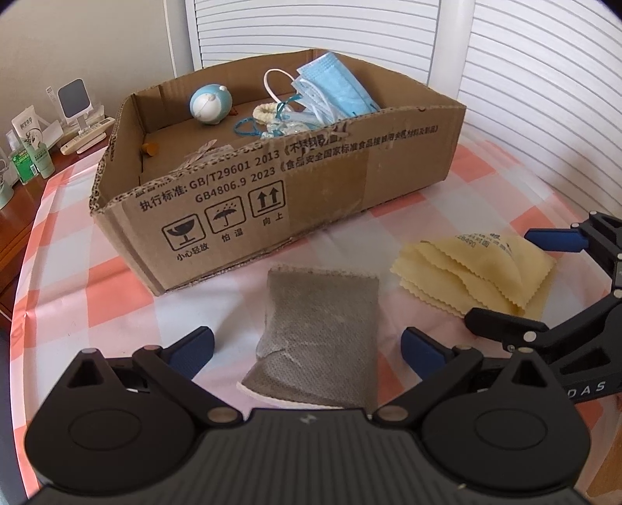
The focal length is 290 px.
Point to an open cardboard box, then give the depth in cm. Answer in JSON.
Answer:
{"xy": [350, 175], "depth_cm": 16.7}

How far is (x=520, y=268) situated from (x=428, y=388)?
0.510ft

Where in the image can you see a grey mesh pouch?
(319, 338)

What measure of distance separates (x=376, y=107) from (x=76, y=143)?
1.828 ft

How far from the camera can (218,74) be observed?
0.281m

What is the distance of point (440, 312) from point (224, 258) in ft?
0.433

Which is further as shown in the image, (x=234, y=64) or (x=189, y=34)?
(x=189, y=34)

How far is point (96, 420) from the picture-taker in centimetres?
4.5

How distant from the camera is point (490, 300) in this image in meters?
0.156

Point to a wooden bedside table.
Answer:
(15, 217)

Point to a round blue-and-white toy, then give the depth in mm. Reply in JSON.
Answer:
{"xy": [212, 104], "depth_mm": 255}

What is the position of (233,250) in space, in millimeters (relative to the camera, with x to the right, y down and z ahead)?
(-44, -5, 167)

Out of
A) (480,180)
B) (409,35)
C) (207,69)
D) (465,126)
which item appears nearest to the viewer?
(480,180)

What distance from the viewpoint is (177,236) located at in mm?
138

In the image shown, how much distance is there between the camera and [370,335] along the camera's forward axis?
0.138m

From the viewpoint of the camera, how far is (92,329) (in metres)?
0.147

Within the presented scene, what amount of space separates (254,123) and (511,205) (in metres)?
0.266

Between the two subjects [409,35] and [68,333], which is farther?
[409,35]

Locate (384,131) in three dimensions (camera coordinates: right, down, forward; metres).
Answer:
(0.044, -0.075, 0.153)

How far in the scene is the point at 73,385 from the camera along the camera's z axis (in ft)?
0.186

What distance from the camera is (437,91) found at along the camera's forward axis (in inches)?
14.09
